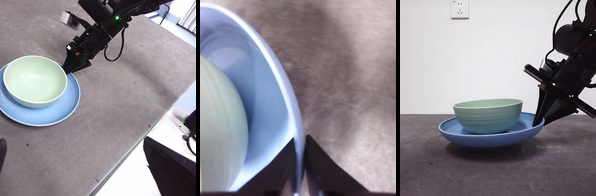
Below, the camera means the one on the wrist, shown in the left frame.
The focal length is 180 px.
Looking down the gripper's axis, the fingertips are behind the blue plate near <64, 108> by 31.3 cm.
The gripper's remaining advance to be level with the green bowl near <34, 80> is 35.8 cm.
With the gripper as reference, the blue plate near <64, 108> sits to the left.
